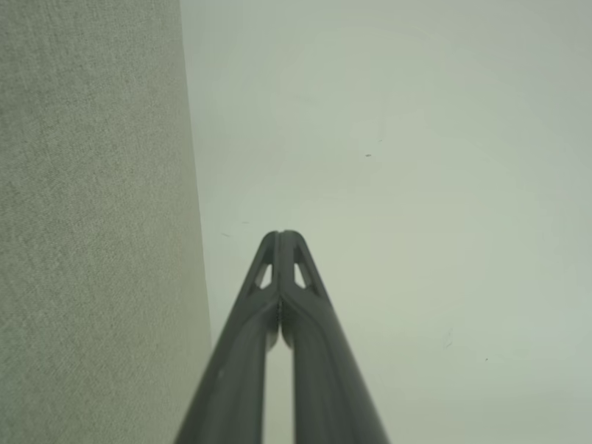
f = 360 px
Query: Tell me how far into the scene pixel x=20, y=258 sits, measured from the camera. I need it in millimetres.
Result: 138
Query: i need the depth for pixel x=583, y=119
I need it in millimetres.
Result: 528
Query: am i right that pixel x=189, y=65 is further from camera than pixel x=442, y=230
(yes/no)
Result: No
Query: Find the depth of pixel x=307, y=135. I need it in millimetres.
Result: 561
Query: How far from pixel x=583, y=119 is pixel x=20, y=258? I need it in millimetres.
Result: 677
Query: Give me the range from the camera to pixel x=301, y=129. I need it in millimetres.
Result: 557
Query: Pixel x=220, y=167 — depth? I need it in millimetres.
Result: 597
